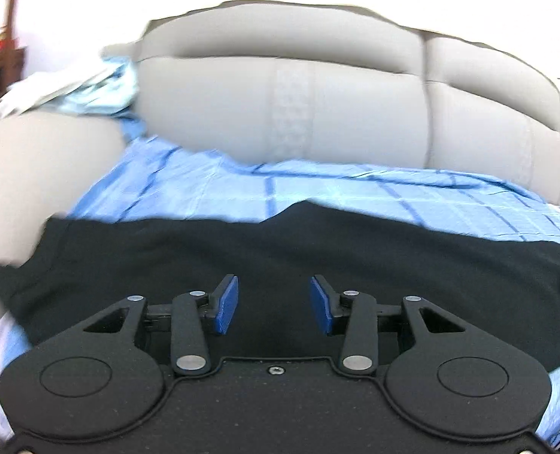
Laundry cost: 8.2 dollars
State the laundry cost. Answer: 8.2 dollars
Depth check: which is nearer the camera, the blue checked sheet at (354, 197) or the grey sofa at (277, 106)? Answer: blue checked sheet
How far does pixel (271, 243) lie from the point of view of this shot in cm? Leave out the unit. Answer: 27.5
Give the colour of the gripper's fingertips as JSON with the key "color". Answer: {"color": "blue"}
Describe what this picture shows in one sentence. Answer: A black gripper with blue fingertips faces a black piece of cloth lying on a blue and white patterned sheet, with a grey padded sofa behind it.
